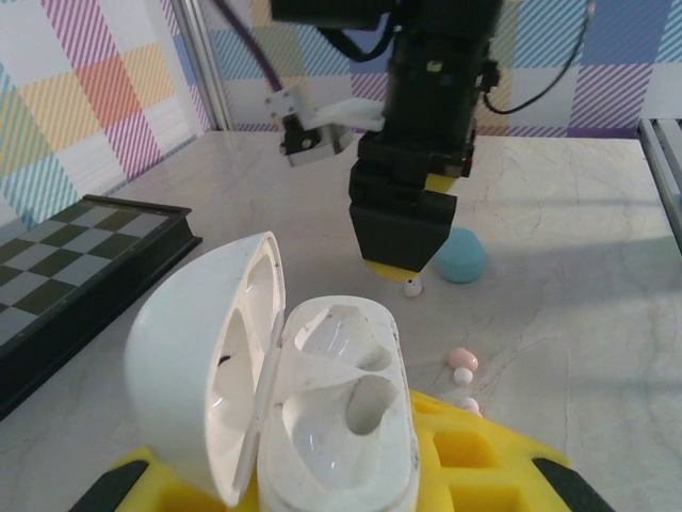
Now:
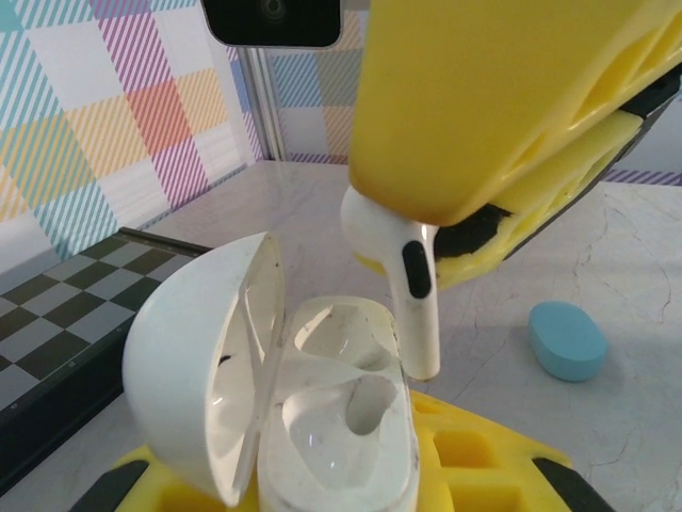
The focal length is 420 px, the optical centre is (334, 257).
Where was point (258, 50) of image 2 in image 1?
[199, 24]
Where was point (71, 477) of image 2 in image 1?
[76, 386]
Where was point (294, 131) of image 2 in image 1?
[239, 102]
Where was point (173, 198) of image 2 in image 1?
[128, 169]
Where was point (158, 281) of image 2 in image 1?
[128, 235]
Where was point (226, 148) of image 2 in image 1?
[175, 121]
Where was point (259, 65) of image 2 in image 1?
[201, 39]
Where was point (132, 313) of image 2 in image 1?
[109, 260]
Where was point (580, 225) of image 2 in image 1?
[482, 172]
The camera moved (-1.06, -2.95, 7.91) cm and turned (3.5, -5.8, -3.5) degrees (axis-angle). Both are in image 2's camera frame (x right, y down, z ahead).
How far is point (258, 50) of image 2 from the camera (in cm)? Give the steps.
Same point in image 1: (199, 24)
Lens distortion: small
With the camera's turn undone = (199, 24) rotated by (-3.5, 5.8, 3.5) degrees = (261, 56)
Disparity in y = 56 − 50 = 6 px, too small to triangulate
Depth by eye ≈ 72.3 cm
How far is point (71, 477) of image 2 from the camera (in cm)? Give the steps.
Same point in image 1: (76, 386)
Lens distortion: small
With the camera's turn undone = (76, 386) rotated by (-3.5, 5.8, 3.5) degrees = (119, 392)
Disparity in y = 392 − 477 = -85 px
Pixels from centre = 392 − 257 = 135 px
Depth = (focal length × move down − pixels from centre × move ahead) ÷ disparity = (420 × (-2.95) − 135 × 7.91) ÷ (-85) = (-1239 − 1067.85) ÷ (-85) = -2306.85 ÷ (-85) = 27.1 cm
